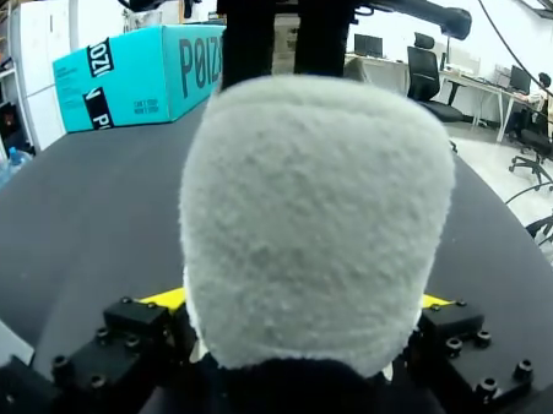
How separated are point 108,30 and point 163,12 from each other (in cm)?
89.4

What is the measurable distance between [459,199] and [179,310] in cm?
25.2

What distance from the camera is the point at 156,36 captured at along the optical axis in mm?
280

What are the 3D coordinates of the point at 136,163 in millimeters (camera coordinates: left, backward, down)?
(161, -262, -48)

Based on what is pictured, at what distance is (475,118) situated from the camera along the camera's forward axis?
8.996ft

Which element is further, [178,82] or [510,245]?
[178,82]

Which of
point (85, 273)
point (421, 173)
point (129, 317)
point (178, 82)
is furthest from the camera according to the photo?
point (178, 82)

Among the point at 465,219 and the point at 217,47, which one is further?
the point at 217,47

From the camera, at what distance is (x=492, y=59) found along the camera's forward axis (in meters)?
2.237

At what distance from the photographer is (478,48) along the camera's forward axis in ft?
7.234

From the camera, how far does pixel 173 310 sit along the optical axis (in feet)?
0.257

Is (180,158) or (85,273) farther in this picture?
(180,158)

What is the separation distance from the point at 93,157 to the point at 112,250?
0.672 ft

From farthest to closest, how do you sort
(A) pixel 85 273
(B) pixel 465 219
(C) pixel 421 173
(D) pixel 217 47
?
(D) pixel 217 47
(B) pixel 465 219
(A) pixel 85 273
(C) pixel 421 173

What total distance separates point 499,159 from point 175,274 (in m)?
3.106

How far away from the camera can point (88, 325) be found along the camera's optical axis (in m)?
0.109

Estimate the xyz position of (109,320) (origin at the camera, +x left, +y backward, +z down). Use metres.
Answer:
(0.055, -0.065, 0.037)

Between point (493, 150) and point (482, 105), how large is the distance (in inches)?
39.63

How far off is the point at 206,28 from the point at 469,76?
3.406m

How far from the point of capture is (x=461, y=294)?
125 mm

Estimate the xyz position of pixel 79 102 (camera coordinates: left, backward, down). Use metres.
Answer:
(0.370, -0.344, -0.187)

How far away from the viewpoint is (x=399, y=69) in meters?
2.545

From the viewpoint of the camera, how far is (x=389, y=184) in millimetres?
44
